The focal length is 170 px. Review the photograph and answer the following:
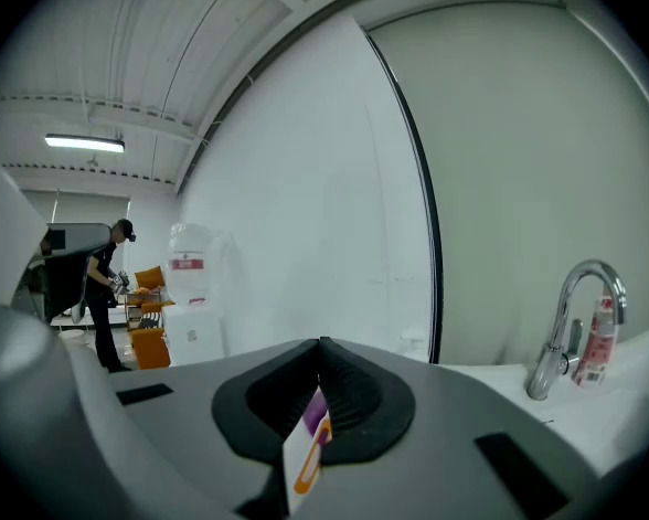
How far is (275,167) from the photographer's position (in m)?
0.65

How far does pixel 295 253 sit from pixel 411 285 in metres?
0.37

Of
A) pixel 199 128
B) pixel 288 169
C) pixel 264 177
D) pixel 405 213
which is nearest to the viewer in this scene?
pixel 405 213

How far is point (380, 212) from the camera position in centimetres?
38.9

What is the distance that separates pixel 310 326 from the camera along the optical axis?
519mm

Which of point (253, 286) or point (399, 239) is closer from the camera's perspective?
point (399, 239)

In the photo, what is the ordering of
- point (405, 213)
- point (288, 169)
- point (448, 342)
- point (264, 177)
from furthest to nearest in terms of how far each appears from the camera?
point (264, 177)
point (288, 169)
point (448, 342)
point (405, 213)

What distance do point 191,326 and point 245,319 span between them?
1.013 ft

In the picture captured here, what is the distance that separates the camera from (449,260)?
1.388 feet

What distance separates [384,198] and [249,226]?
2.067ft

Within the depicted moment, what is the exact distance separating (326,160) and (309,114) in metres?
0.28

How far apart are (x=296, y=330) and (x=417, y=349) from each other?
0.39 meters

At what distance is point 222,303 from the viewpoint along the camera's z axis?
95.1cm

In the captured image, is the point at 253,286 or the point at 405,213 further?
the point at 253,286

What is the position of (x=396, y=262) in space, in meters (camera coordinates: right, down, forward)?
(0.166, 0.006, 0.367)

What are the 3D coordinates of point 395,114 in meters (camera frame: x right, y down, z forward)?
(0.198, -0.397, 0.348)

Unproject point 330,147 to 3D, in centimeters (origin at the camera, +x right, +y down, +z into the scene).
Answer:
(2.1, -36.3, 47.6)

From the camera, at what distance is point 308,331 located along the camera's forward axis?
0.53 metres

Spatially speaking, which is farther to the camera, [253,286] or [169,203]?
[169,203]

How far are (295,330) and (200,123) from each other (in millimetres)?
2520

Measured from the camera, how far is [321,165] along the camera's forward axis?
1.628ft

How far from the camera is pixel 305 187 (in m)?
0.54

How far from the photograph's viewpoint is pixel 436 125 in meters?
0.41
